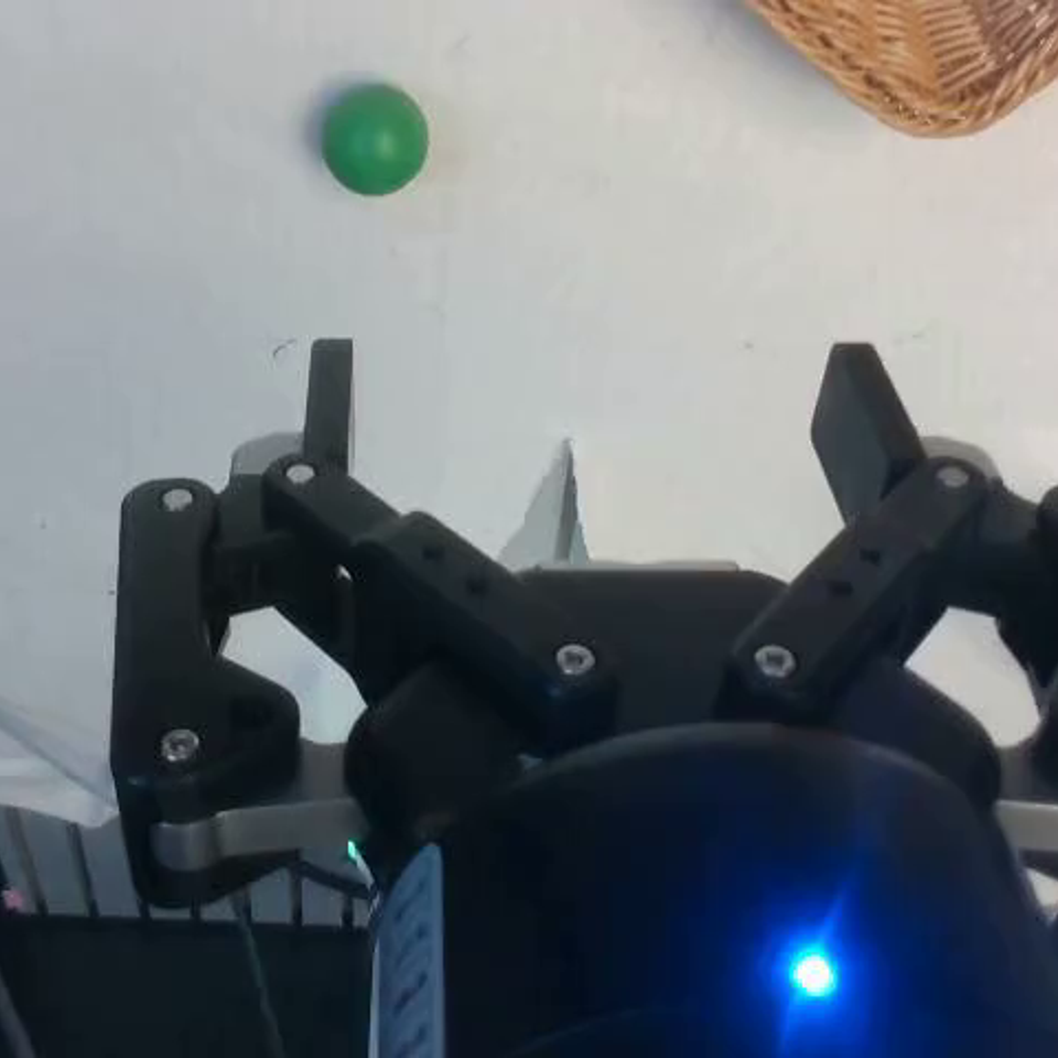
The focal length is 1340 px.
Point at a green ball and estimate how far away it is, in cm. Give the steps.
Pixel: (378, 131)
Edges: (374, 87), (374, 195)
Span in pixels = 195 - 87 = 108 px
Actual span ~ 4.1 cm
Distance = focal length * actual span / span in pixels = 1340 * 4.1 / 108 = 50.9 cm
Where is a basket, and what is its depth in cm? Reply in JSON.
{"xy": [940, 67], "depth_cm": 49.3}
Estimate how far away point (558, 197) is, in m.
0.587
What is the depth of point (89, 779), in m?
0.912
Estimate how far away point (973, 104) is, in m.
0.487
